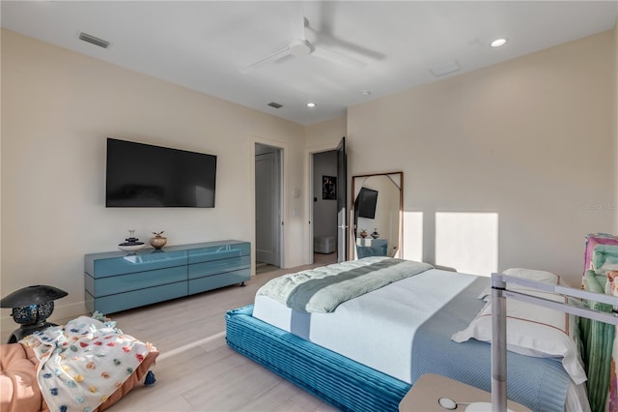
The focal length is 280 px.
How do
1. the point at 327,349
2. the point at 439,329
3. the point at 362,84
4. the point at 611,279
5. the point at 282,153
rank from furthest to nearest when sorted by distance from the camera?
the point at 282,153 > the point at 362,84 > the point at 327,349 > the point at 439,329 > the point at 611,279

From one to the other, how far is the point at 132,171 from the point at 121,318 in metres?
1.63

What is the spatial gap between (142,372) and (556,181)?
3983 mm

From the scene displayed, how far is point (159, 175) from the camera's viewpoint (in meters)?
3.52

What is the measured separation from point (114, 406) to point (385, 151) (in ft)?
12.9

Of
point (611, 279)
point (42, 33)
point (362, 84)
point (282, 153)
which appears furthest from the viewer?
point (282, 153)

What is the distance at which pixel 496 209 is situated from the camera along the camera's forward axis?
3.18 m

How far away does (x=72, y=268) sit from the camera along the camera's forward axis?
3004 mm

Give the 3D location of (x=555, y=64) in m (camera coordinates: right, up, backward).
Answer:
(2.54, 1.45, -2.87)

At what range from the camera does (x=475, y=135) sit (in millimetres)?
3354

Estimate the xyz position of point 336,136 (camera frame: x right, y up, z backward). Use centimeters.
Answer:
(51, 129, -521)

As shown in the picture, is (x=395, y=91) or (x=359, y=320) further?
(x=395, y=91)

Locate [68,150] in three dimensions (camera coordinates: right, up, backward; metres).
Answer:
(-2.57, 0.59, -2.98)

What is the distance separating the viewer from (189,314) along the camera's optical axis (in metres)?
3.06

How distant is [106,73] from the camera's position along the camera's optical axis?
323 cm

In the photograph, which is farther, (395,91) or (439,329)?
(395,91)

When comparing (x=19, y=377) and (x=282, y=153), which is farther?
(x=282, y=153)

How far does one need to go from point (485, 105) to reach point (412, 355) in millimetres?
3124

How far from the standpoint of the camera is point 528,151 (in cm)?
301

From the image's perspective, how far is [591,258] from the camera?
1.68 m

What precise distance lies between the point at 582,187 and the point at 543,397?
8.43 feet

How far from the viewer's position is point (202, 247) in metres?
3.67

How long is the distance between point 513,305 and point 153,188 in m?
3.68
